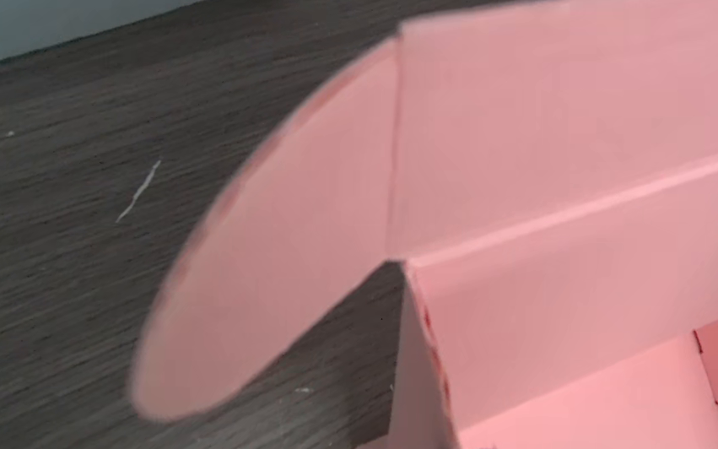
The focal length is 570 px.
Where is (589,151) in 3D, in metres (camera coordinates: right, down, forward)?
(0.035, -0.010, 0.081)

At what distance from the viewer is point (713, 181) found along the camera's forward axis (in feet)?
0.33

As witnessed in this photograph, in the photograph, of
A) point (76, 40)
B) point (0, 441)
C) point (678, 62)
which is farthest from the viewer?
point (76, 40)

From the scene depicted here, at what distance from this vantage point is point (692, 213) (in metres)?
0.11

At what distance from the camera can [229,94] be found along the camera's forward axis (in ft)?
0.73

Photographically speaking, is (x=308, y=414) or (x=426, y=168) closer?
(x=426, y=168)

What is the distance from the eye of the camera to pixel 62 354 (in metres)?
0.20

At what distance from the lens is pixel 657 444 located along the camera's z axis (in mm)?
210

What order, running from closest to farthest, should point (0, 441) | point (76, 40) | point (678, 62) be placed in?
point (678, 62), point (0, 441), point (76, 40)

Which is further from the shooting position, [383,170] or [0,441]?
[0,441]

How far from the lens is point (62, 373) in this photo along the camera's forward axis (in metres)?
0.20

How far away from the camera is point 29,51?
0.22m

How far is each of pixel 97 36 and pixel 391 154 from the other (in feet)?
0.62

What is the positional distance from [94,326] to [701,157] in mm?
187

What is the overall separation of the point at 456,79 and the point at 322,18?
0.18 metres

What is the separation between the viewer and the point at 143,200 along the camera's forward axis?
0.697 ft

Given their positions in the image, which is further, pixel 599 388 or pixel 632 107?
pixel 599 388

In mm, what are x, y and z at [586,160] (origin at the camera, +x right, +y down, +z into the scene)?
(36, -9, 83)

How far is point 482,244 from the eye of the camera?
0.10 m

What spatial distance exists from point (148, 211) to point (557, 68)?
175 millimetres

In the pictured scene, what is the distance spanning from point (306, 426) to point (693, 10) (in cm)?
17.7

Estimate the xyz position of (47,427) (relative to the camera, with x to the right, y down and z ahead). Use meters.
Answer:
(-0.092, 0.056, 0.198)

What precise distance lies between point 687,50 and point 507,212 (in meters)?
0.04
